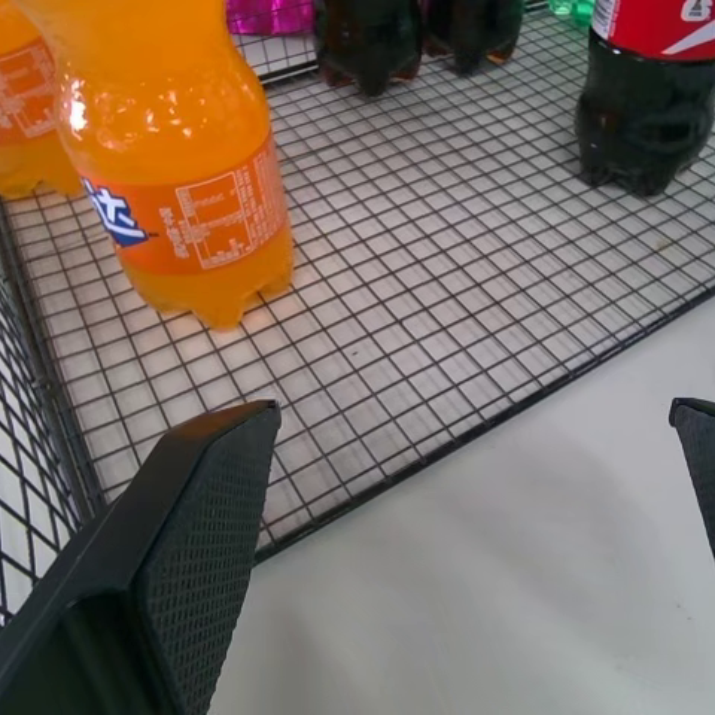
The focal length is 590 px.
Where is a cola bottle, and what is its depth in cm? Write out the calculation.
Location: (659, 52)
Endpoints: (588, 73), (714, 101)
Size in the image = √((714 − 588)² + (101 − 73)²) = 129 px
Real size ≈ 5.2 cm
Depth = focal length × real size / size in the image = 590 × 5.2 / 129 = 23.8 cm
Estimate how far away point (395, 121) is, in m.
0.321
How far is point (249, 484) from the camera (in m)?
0.088
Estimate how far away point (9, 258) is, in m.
0.243
